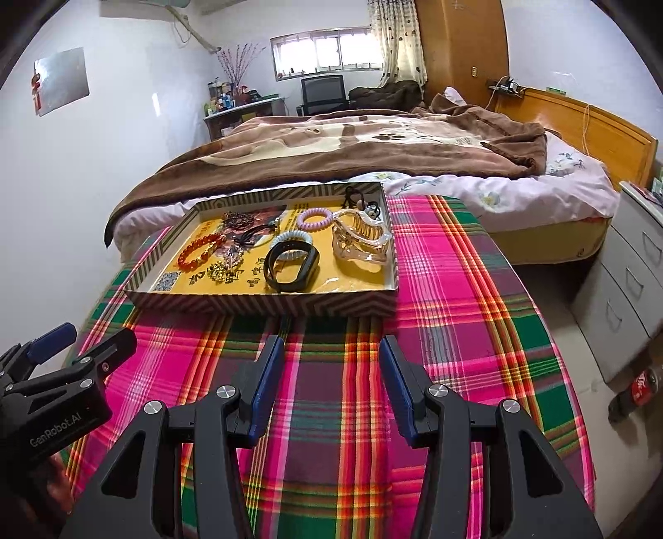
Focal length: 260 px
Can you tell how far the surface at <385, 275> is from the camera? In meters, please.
0.256

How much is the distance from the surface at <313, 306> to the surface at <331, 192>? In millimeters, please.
225

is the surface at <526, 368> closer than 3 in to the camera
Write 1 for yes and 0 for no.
0

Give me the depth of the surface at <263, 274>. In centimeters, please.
27.9

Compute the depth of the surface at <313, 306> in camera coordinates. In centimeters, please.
21.6

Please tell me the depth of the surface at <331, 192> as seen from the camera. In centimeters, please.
37.7

